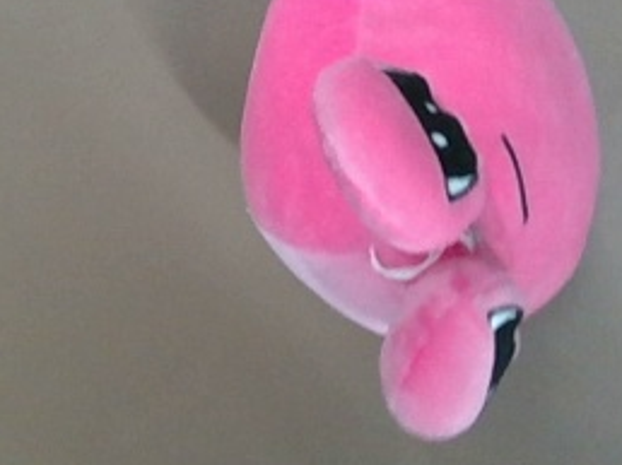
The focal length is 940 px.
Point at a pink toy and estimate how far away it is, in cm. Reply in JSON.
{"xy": [418, 145], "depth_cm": 26.5}
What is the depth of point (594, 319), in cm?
47.6
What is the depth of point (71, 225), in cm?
49.4
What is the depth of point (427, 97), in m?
0.29
